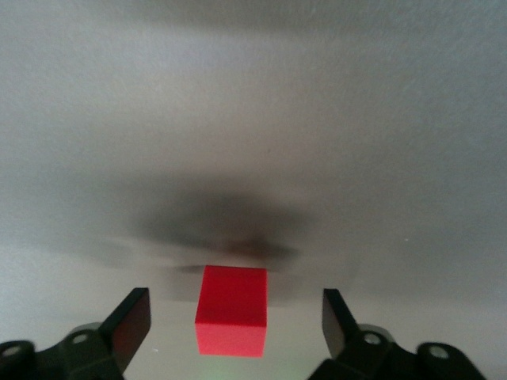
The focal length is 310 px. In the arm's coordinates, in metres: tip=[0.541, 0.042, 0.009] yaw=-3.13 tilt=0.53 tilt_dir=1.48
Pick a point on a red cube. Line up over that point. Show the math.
Red cube: at (231, 313)
Where the gripper would land: (236, 309)
Gap right in the image ≈ 0.000 m
Gap up in the image ≈ 0.017 m
Image right, in the arm's axes = (cos(yaw), sin(yaw)) = (cos(-3.13), sin(-3.13)) = (-1.000, -0.012)
Image up, in the arm's axes = (-sin(yaw), cos(yaw)) = (0.012, -1.000)
Move = gap right · image right + gap up · image up = 0.000 · (-1.000, -0.012) + 0.017 · (0.012, -1.000) = (0.000, -0.017) m
Target = tip + move = (0.541, 0.042) + (0.000, -0.017) = (0.541, 0.025) m
Length of the move = √(0.000² + (-0.017)²) = 0.017 m
Lined up to begin with (within 0.02 m)? 0.017 < 0.02, so yes
